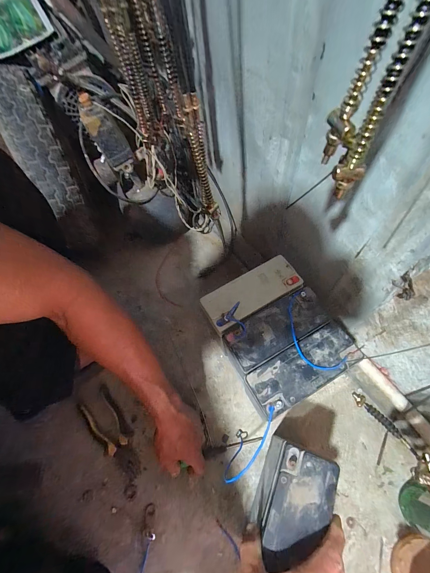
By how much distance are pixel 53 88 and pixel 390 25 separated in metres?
0.579

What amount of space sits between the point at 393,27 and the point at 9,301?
1.133ft

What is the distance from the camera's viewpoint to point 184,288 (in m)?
0.640

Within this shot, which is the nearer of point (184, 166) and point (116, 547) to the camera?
point (116, 547)

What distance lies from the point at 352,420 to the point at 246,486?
239mm

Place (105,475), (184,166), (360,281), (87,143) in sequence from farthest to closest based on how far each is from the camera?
(184,166)
(87,143)
(105,475)
(360,281)

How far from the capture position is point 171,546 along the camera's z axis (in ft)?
1.220

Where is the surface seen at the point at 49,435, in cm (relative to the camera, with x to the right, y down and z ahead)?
(-34.5, 32.0, 49.5)

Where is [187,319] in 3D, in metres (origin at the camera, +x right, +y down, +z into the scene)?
(-0.065, 0.090, 0.596)

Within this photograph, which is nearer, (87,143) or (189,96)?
(189,96)

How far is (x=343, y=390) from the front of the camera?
46.2cm

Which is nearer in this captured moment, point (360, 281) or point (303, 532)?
point (303, 532)

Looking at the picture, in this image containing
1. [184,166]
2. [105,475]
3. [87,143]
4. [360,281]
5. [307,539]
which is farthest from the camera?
[184,166]

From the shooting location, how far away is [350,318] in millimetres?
452

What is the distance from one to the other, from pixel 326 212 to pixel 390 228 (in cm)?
10.3

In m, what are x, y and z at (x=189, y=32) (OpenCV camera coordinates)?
(-0.036, -0.381, 0.414)

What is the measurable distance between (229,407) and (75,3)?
2.554 ft

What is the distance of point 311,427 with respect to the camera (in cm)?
43.6

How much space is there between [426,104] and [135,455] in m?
0.637

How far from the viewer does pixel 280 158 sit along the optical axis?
403 mm

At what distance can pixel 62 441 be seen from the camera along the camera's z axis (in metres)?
0.482

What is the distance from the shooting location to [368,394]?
0.450 metres

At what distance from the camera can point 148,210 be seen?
60.4 centimetres
